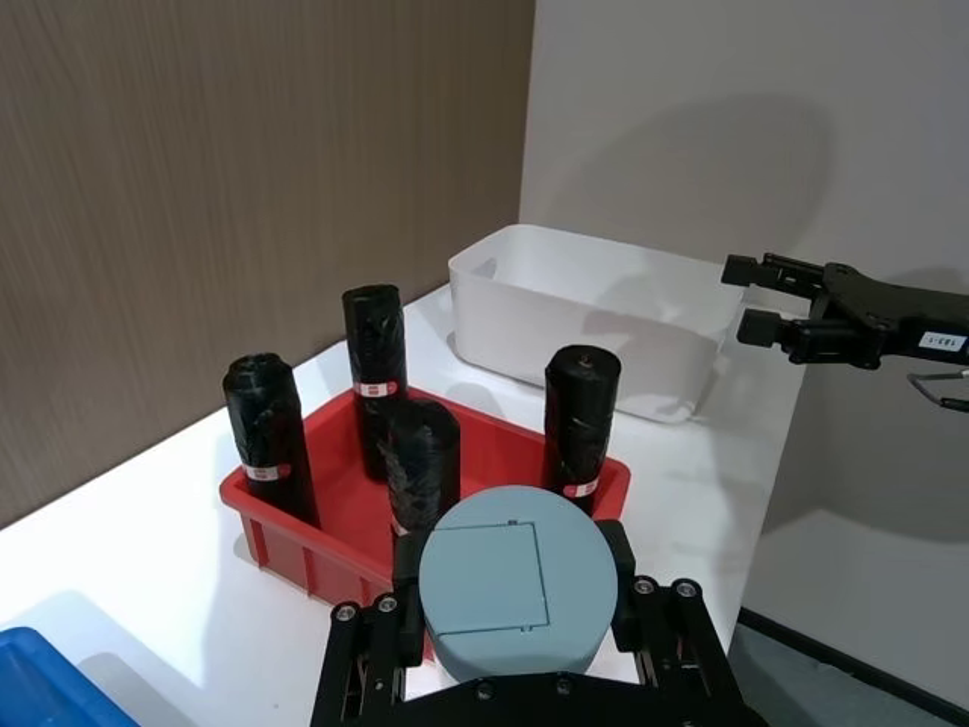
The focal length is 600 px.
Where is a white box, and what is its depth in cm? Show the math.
Pixel: (520, 296)
Endpoints: (451, 283), (716, 349)
Size in pixels = sqrt((716 - 451)^2 + (349 - 283)^2) = 273 px
Actual size: about 27.6 cm
Distance = focal length * actual size / size in pixels = 600 * 27.6 / 273 = 60.7 cm
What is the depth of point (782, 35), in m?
0.742
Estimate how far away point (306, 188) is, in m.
0.619
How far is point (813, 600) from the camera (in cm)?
100.1
